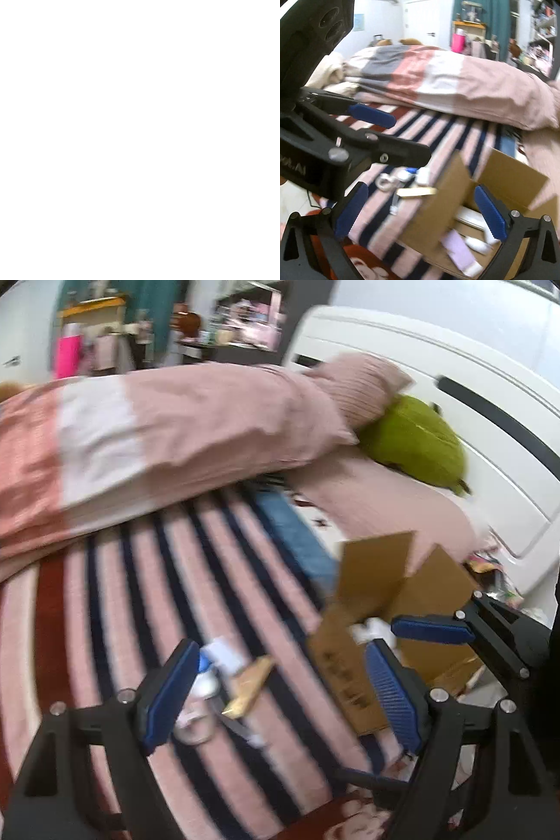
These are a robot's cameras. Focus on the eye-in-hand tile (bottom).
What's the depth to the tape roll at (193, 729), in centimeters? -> About 25.0 cm.
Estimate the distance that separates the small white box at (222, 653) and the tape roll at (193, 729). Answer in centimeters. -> approx 10.5 cm
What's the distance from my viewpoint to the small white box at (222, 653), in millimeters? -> I'd say 317 mm.
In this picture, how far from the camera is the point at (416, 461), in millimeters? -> Maybe 590 mm.
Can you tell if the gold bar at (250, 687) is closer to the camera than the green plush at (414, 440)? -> yes
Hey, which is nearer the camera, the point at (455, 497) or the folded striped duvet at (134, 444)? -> the folded striped duvet at (134, 444)
